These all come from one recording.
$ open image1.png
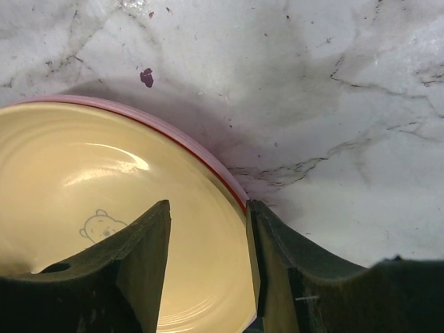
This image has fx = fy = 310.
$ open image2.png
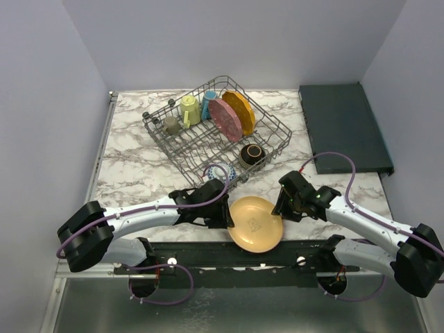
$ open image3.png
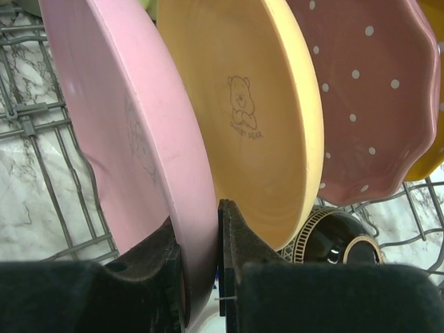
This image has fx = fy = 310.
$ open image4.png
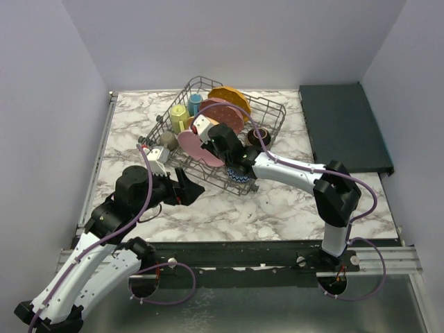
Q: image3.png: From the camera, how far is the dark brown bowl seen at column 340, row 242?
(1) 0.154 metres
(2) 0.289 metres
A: (2) 0.289 metres
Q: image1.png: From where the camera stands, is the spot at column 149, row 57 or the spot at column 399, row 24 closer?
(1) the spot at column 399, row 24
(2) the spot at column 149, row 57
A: (1) the spot at column 399, row 24
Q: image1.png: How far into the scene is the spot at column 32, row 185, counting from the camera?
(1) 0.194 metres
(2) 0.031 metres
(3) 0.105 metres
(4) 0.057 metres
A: (1) 0.194 metres
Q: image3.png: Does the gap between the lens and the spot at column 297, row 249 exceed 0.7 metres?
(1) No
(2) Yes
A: (1) No
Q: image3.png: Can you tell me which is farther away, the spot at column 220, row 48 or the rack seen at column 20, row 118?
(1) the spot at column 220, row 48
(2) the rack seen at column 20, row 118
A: (2) the rack seen at column 20, row 118
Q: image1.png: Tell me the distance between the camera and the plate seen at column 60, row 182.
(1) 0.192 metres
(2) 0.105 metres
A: (1) 0.192 metres
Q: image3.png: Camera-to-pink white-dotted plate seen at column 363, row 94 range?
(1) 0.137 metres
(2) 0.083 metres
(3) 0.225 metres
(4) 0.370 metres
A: (3) 0.225 metres
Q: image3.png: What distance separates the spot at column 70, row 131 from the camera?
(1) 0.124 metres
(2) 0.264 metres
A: (2) 0.264 metres
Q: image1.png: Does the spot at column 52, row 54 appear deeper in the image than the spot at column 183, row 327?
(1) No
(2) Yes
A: (1) No
